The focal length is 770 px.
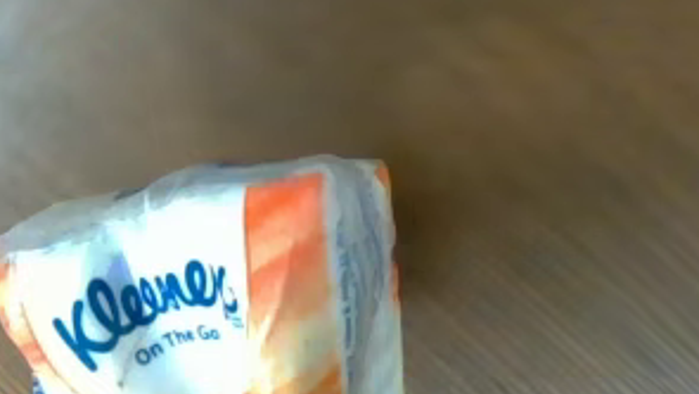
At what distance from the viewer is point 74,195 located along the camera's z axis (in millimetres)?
152

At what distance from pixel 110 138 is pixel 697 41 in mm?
104

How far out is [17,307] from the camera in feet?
0.334

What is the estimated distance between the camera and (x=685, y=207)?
0.126 metres

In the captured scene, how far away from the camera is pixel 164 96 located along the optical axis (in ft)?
0.469

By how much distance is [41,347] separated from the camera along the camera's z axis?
0.330 ft

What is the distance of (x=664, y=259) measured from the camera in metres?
0.129

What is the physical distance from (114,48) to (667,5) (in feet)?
0.313

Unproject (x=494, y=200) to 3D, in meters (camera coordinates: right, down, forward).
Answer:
(0.024, 0.001, 0.133)

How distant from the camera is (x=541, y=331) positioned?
0.137 meters

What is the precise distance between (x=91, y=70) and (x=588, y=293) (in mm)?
100

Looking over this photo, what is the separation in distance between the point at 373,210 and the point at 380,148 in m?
0.021

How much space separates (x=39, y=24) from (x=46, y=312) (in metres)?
0.071

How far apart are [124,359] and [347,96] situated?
2.41 inches

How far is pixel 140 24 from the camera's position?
14.1 centimetres

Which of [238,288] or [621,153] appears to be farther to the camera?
[621,153]

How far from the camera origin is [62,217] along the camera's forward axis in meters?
0.112

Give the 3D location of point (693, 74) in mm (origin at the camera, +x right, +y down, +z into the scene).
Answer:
(52, -19, 122)

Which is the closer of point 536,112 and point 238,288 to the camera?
point 238,288

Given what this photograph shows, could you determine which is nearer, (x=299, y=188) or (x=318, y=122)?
(x=299, y=188)

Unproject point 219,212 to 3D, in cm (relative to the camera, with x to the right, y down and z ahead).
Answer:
(-1.5, 0.2, 8.8)
